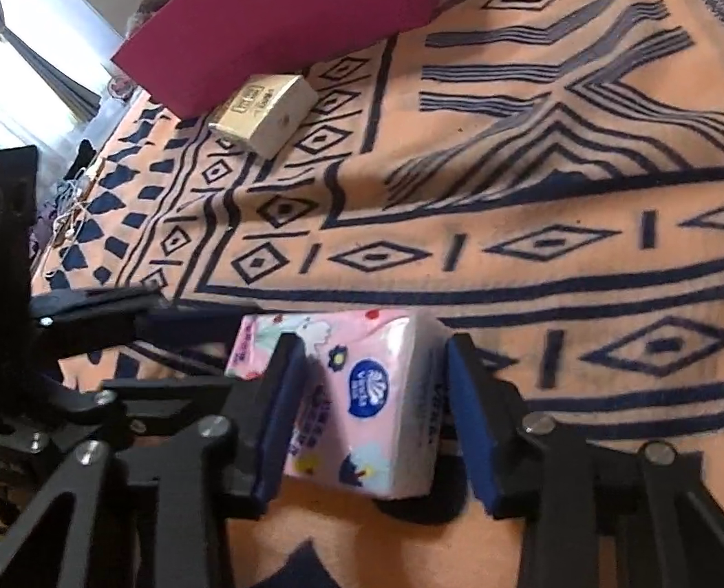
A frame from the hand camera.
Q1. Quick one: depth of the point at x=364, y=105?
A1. 8.6 in

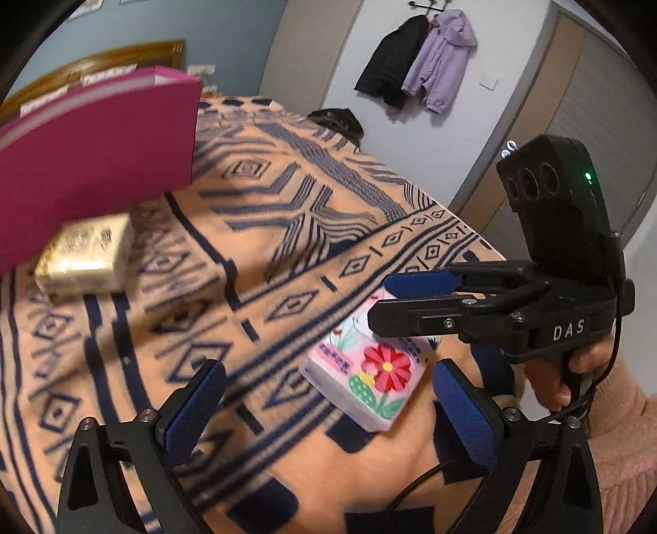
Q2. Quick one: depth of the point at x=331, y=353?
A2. 4.6 in

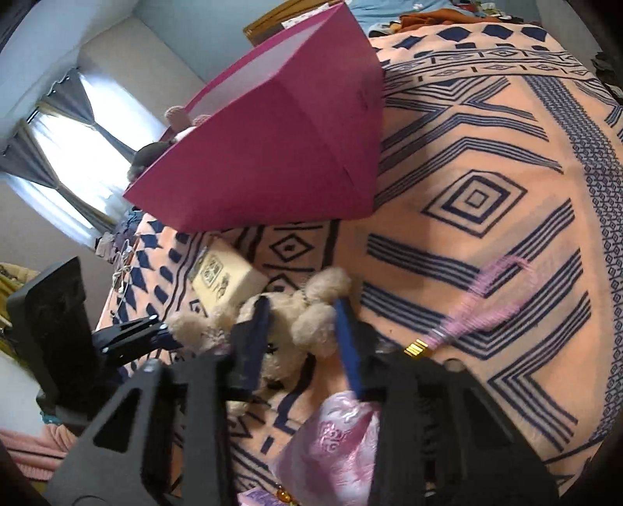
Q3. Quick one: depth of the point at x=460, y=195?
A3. 4.8 in

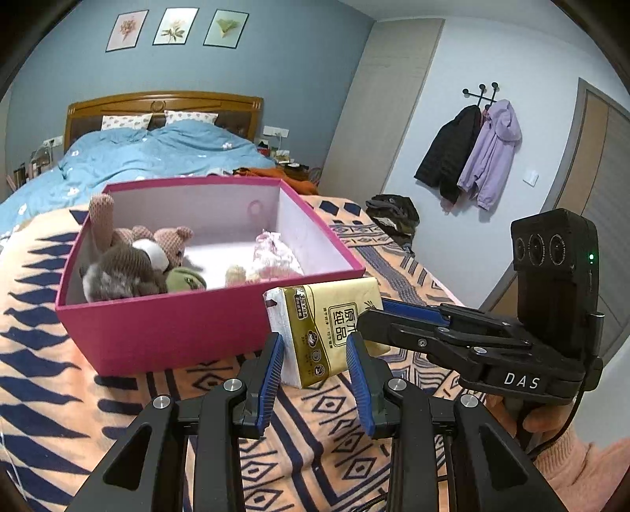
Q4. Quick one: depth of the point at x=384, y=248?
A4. 21.4 in

